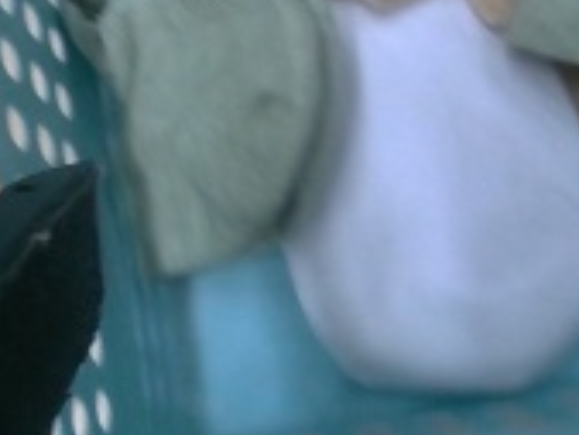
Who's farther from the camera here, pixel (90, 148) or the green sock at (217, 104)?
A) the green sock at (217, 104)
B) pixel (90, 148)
B) pixel (90, 148)
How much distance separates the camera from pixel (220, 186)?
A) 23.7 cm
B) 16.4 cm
B) 16.4 cm
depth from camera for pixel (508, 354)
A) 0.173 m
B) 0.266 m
A) 0.173 m
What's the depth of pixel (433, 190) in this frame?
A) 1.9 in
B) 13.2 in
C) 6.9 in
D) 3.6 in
C) 6.9 in
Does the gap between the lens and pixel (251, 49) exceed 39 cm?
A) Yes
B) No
B) No
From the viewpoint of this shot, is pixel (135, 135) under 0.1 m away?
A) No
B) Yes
A) No
